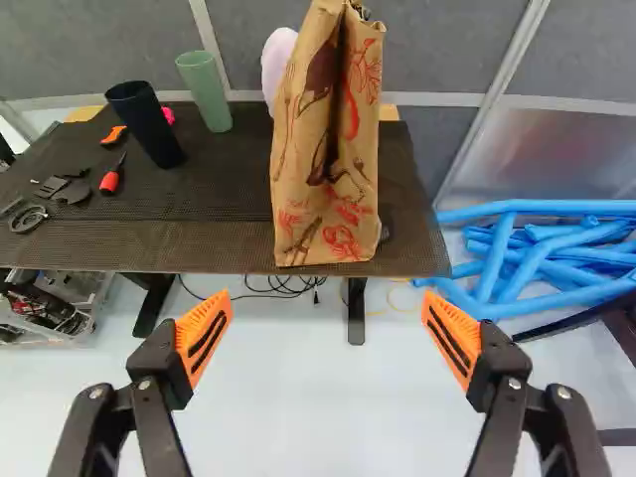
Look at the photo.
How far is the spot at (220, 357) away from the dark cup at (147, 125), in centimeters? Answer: 83.3 centimeters
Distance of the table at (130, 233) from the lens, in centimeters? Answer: 47.0 centimeters
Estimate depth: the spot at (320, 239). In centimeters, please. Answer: 39.8 centimeters
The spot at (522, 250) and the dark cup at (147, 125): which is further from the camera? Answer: the spot at (522, 250)
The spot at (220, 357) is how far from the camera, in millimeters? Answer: 943 millimeters
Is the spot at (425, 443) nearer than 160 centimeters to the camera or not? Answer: yes
